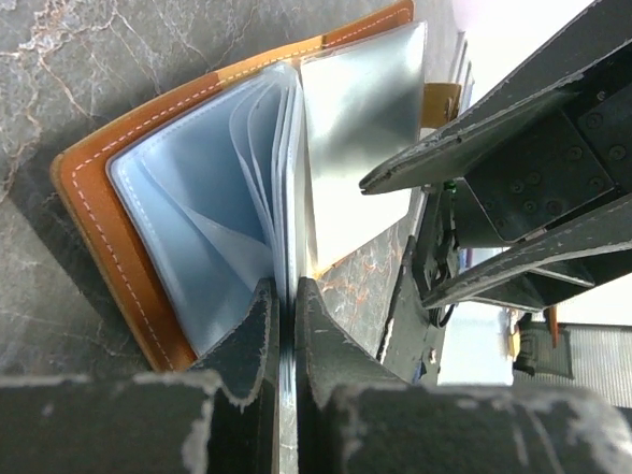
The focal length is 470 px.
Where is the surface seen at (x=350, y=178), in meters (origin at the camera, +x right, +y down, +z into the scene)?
(0.014, -0.024, 0.191)

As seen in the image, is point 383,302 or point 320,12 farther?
point 383,302

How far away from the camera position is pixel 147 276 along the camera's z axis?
0.379 ft

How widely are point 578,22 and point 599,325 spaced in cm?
461.8

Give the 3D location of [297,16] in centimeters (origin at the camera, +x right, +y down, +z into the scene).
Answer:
(-0.9, -10.1, 21.1)

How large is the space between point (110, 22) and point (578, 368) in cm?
453.8

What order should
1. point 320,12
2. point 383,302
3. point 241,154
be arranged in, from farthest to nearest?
point 383,302 → point 320,12 → point 241,154

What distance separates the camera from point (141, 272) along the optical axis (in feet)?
0.374

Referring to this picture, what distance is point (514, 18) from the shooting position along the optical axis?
57.9cm

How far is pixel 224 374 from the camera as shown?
0.076 meters

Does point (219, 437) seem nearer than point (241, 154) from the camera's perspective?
Yes

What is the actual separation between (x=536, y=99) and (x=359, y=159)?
67 mm

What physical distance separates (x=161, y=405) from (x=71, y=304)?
0.089m

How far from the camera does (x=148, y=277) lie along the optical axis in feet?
0.379

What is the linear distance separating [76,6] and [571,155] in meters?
0.182

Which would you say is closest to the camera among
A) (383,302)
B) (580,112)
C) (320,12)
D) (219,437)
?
(219,437)

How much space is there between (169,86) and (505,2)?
0.561 m

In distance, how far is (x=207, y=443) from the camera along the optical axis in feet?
0.109

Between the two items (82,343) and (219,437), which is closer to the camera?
(219,437)

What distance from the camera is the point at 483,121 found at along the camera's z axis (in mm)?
164

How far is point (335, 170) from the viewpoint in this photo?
182 millimetres

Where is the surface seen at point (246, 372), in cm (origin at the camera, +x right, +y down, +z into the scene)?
(-1.2, 2.3, 7.8)

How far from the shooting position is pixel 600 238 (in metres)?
0.152
